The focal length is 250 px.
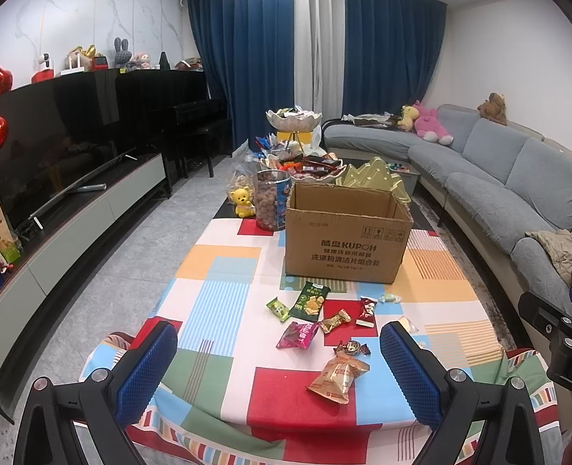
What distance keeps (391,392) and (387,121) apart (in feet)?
7.975

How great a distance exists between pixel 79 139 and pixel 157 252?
950mm

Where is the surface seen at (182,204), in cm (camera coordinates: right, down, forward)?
(-77.2, -22.0, 173.9)

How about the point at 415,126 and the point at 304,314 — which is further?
the point at 415,126

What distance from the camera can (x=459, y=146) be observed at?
1.844 meters

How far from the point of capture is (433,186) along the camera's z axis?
4.942ft

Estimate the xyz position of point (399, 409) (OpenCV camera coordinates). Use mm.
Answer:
(166, 247, 260)

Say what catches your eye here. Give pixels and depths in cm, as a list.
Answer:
- green chip bag [310, 305]: 42.6 cm
- pink packet [298, 335]: 34.0 cm
- orange bag [338, 378]: 28.3 cm
- open brown cardboard box [348, 237]: 42.8 cm
- colourful patchwork cloth [217, 297]: 45.6 cm

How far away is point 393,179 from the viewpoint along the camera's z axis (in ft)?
2.014

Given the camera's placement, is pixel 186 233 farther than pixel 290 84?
No

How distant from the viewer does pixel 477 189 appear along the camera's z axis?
100.7 centimetres

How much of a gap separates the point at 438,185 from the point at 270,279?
1.490 m

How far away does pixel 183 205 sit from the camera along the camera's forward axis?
67.90 inches

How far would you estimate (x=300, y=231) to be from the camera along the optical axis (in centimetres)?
43.8

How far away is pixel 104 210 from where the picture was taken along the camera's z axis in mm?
1100

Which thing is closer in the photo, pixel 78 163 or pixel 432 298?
pixel 432 298

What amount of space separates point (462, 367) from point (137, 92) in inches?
87.16

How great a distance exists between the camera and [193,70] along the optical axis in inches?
86.69
